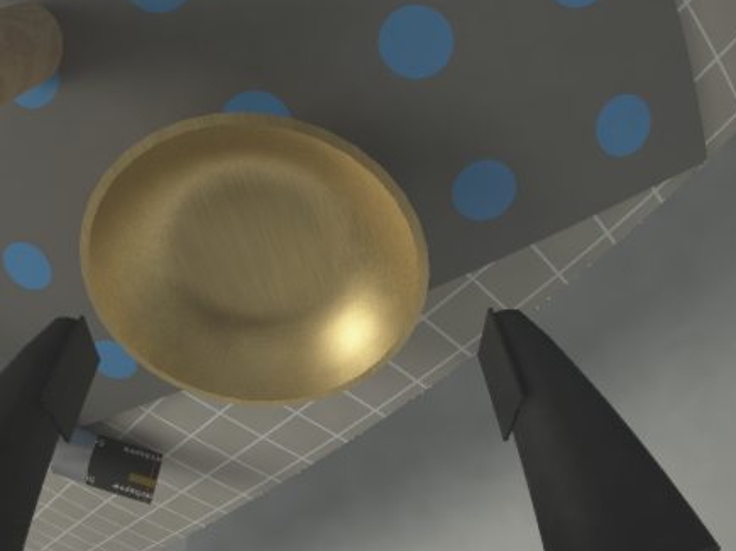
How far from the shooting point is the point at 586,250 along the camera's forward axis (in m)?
0.186

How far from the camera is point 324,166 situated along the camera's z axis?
0.485ft

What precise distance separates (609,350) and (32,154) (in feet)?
1.574

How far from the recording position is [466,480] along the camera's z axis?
1.655 feet

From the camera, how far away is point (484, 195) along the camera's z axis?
16.8 cm

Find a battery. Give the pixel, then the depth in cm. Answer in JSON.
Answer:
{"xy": [107, 465], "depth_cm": 20.9}

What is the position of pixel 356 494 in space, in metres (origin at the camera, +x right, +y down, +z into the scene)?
(-0.010, 0.265, 0.609)

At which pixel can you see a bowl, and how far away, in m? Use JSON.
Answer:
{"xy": [254, 259], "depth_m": 0.171}

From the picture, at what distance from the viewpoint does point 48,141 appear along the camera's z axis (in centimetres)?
14.5

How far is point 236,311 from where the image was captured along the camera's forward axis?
182mm

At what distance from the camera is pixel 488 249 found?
18.0cm

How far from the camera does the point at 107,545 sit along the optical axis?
11.83 inches

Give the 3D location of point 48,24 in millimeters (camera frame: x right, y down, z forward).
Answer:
(-89, -71, 119)
